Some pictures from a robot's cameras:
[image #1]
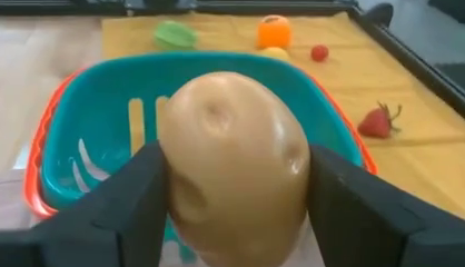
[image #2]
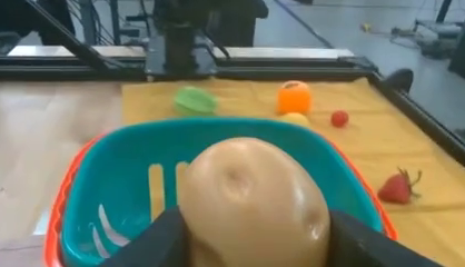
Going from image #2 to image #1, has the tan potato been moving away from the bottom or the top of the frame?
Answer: The bottom.
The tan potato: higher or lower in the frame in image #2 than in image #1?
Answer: Lower.
